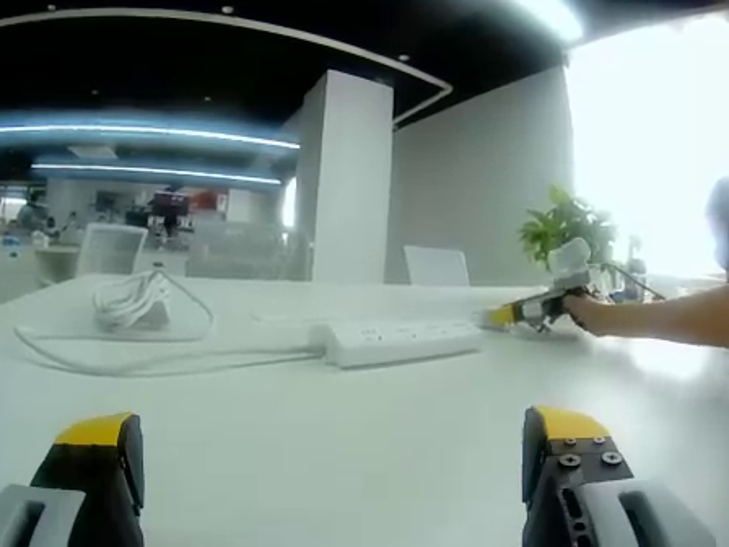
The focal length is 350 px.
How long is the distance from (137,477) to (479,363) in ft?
1.151

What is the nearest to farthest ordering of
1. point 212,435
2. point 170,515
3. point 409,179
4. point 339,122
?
point 170,515, point 212,435, point 339,122, point 409,179

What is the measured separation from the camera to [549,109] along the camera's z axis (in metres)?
2.102

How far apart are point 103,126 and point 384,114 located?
3.391m

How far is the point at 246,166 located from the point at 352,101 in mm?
2256

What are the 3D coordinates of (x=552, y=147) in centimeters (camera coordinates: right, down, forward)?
(139.9, -88.5, 212.5)

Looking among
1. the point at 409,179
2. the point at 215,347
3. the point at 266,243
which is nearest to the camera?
the point at 215,347

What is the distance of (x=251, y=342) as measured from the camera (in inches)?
14.28

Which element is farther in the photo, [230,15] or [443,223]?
[443,223]

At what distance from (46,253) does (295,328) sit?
90.06 inches

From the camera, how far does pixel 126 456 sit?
0.226ft

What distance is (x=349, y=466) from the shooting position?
16.8 centimetres

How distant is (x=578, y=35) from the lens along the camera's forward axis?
169.0 centimetres

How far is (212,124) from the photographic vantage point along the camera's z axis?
12.063 feet

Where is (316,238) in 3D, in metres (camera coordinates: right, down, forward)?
(-0.392, -0.286, 2.798)

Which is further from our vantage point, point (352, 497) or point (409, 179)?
point (409, 179)

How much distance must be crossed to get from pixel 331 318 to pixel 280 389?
284 millimetres

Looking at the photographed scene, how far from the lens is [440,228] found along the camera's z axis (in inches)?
123.81

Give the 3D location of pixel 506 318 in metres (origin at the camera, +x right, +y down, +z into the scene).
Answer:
(0.237, 0.075, 0.533)

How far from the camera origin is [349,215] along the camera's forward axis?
2.908m

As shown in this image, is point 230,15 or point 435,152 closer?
point 230,15

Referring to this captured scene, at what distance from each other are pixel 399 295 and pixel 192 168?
4.301 meters

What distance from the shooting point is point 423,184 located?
3.365 meters
